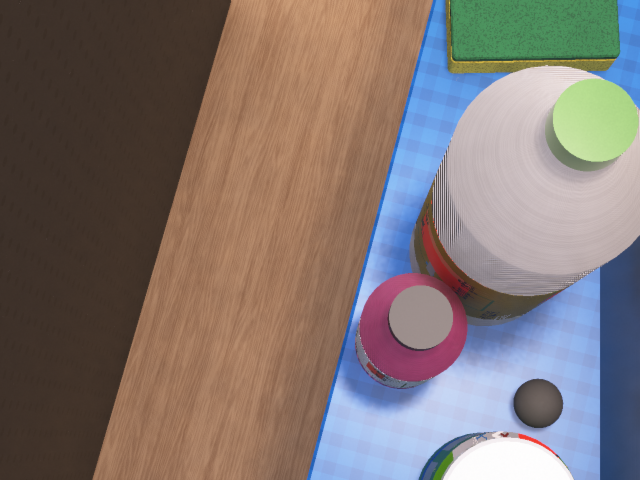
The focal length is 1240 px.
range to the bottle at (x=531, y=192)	47.3 cm.
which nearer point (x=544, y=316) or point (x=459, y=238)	Point (x=459, y=238).
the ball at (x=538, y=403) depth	70.0 cm.
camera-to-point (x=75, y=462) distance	142.9 cm.
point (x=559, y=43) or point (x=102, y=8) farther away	Point (x=102, y=8).
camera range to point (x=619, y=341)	68.5 cm.
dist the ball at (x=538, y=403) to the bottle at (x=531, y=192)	25.6 cm.
